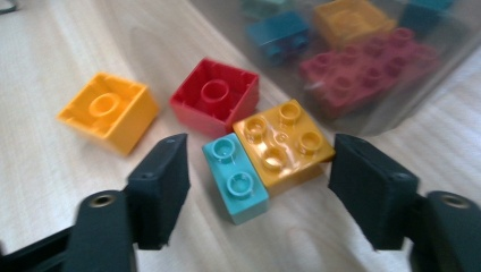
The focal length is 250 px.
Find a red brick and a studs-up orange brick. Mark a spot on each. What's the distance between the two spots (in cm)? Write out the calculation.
Red brick: pixel (217, 102), depth ≈ 11.2 cm
Studs-up orange brick: pixel (283, 141), depth ≈ 10.0 cm
Offset in the image plane ≈ 3.3 cm
Depth offset = 11.2 − 10.0 = 1.2 cm
Straight-line distance = √(offset in the image plane² + depth offset²) = √(3.3² + 1.2²) = 3.5 cm
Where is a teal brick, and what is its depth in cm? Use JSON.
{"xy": [235, 180], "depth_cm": 9.3}
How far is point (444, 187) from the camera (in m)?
0.104
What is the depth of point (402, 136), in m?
0.118
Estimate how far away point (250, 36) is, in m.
0.139
